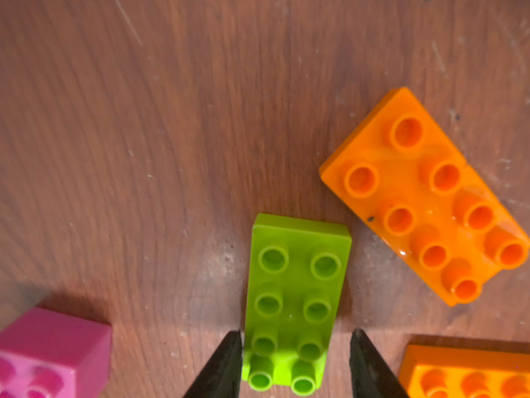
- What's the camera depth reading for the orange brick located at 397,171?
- 0.073 m
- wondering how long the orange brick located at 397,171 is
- 0.067 m
